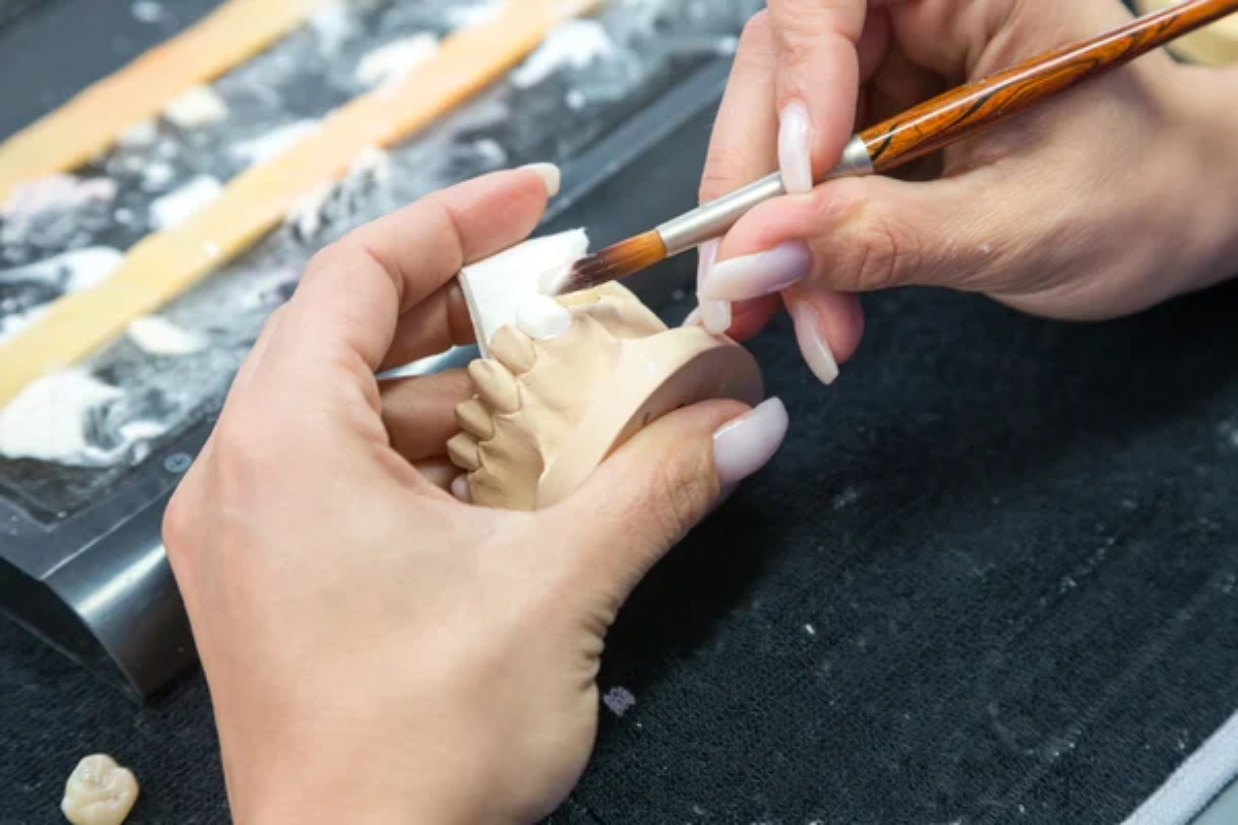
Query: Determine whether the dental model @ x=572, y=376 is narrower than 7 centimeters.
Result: Yes.
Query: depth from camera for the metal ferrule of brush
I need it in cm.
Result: ~32.9 centimeters.
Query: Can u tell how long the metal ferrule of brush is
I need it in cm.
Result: ~4.1 centimeters.
